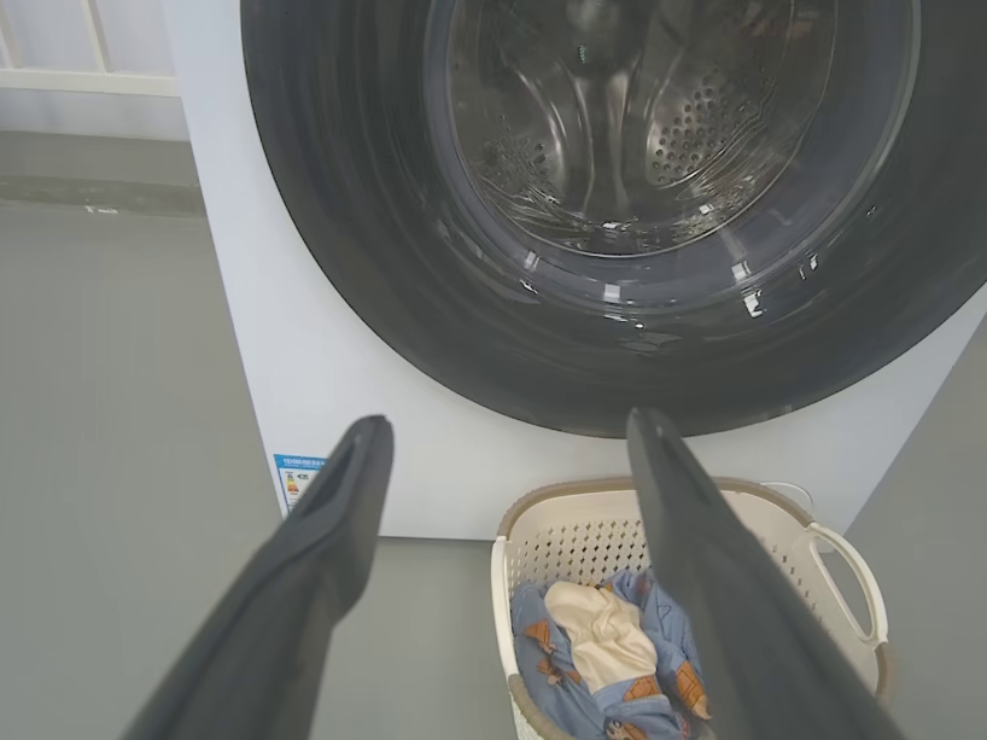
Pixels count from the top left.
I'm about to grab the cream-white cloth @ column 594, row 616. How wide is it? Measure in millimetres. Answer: Approximately 62 millimetres.
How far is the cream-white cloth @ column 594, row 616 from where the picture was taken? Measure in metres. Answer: Maybe 0.490 metres.
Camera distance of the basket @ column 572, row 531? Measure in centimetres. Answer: Depth: 55.9 centimetres.
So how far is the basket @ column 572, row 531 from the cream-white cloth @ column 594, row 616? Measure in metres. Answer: About 0.083 metres, straight-line.
